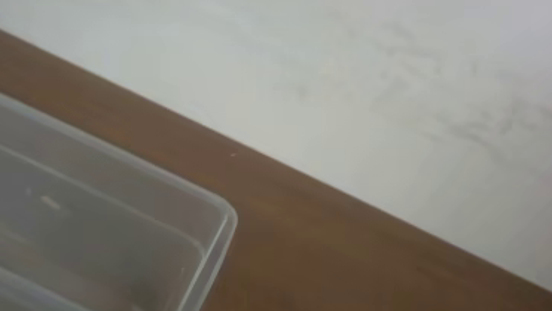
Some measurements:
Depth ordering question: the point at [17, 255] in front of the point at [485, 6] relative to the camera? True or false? True.
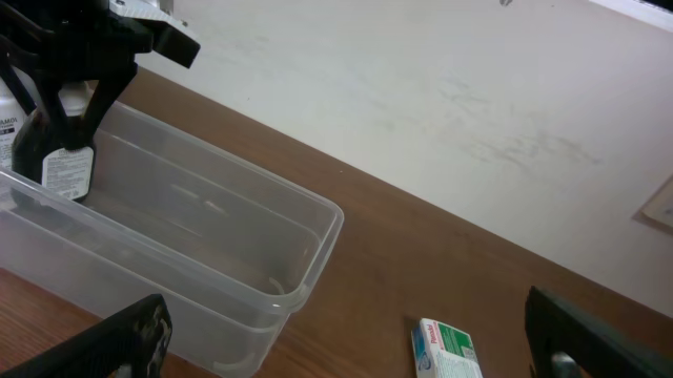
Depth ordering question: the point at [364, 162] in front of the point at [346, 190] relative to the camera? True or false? False.
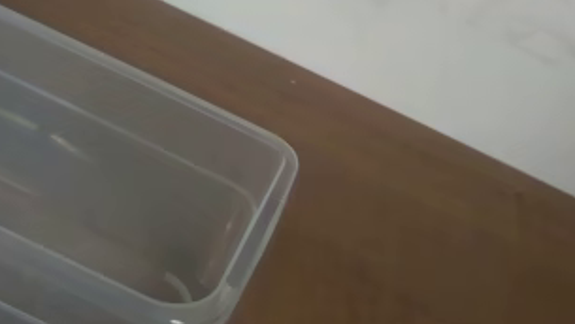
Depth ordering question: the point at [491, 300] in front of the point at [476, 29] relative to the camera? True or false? True.
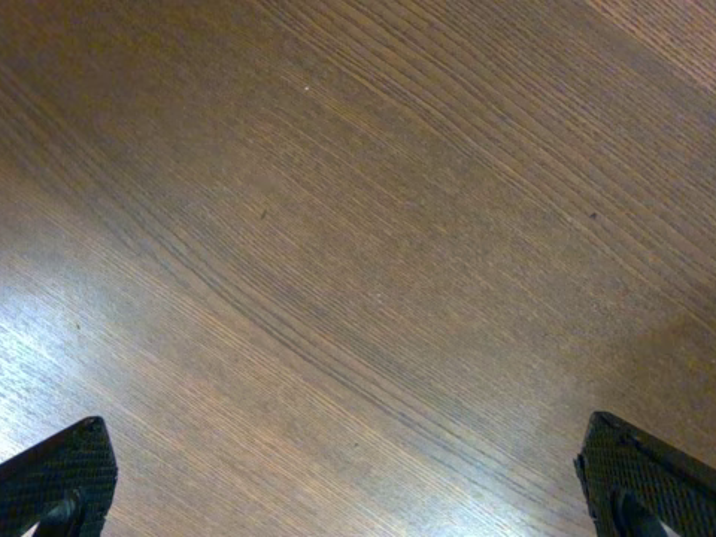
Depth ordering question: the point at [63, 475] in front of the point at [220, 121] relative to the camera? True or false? True.
